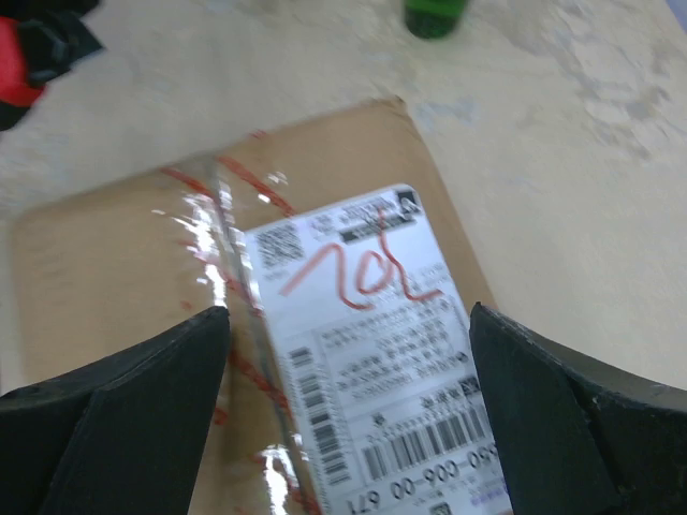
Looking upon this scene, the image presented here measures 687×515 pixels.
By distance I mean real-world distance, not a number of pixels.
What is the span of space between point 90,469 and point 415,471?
0.112 m

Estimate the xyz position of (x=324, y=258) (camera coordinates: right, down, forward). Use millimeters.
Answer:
(-11, -2, 172)

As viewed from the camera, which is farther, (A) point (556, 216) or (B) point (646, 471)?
(A) point (556, 216)

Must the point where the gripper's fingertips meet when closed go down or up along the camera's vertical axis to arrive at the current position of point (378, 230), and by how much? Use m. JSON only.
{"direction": "up", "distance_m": 0.032}

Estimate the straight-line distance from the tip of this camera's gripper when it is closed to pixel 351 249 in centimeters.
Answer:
3.3

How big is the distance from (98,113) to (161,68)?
7.6 cm

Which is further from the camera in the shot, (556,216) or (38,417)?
(556,216)

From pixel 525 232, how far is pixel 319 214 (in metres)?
0.256

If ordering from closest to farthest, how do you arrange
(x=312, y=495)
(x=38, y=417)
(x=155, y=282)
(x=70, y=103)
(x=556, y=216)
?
1. (x=38, y=417)
2. (x=312, y=495)
3. (x=155, y=282)
4. (x=556, y=216)
5. (x=70, y=103)

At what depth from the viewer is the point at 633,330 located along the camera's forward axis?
0.347 meters

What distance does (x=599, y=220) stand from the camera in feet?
1.225

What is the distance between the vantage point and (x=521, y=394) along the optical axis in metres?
0.107

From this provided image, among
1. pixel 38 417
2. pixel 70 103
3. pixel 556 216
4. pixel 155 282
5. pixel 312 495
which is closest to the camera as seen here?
pixel 38 417

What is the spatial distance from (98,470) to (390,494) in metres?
0.105

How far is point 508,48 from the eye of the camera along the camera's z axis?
42.3 centimetres

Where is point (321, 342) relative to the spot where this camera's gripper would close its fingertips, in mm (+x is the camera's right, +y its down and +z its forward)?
(-10, 12, 13)

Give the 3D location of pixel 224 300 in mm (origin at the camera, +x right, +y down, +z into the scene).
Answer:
(-50, 15, 166)

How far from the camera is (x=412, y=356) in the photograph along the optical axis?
162mm

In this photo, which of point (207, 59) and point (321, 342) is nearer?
point (321, 342)

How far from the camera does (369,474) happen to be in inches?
5.89

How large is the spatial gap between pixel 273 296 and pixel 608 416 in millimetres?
122

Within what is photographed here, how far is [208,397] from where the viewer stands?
5.04 inches

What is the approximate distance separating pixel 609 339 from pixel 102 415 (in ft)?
1.234

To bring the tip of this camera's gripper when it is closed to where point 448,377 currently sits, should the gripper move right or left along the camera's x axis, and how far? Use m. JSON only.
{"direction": "right", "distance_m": 0.038}

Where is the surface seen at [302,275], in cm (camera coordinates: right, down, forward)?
(-2.0, 0.4, 16.9)

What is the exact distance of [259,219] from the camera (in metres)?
0.176

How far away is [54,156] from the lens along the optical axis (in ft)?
1.306
